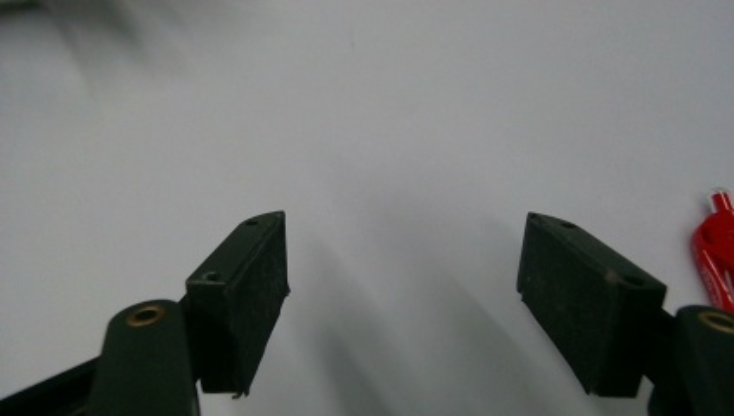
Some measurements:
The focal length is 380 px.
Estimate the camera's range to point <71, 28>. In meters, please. 0.256
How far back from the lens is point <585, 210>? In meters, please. 0.131
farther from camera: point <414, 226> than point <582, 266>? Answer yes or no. Yes.
